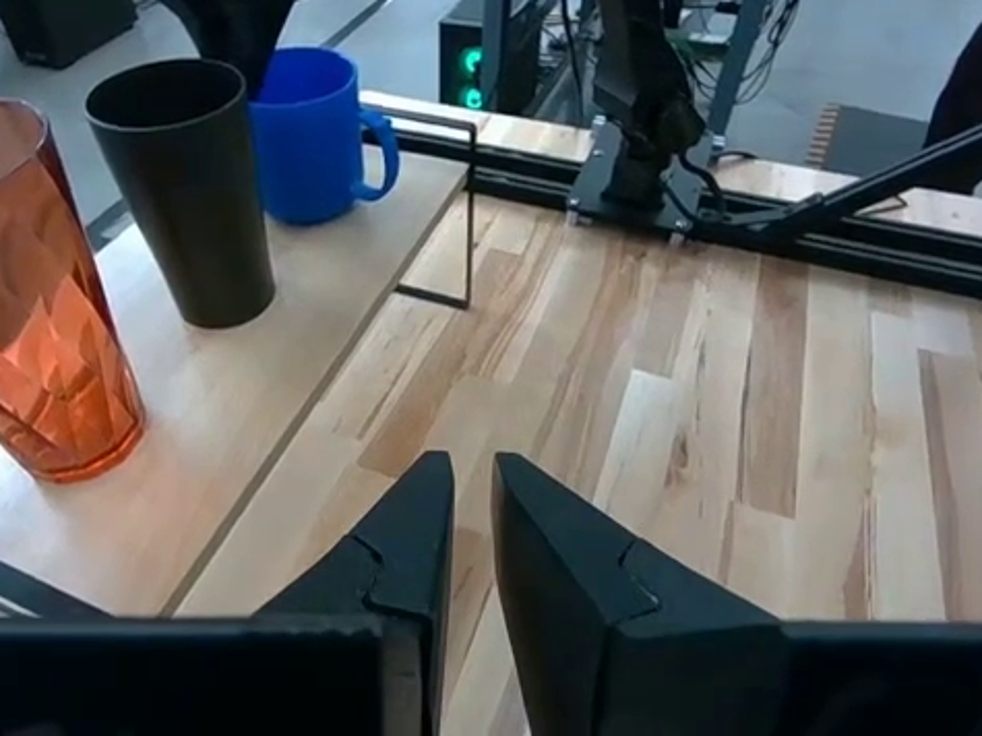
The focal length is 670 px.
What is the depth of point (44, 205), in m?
0.239
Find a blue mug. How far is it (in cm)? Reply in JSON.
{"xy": [307, 114], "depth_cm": 39.5}
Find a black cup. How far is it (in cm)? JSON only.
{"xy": [201, 168], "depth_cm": 31.6}
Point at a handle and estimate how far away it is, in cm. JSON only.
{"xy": [371, 118], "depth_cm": 42.3}
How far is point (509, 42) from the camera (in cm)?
204.9
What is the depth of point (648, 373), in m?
0.575
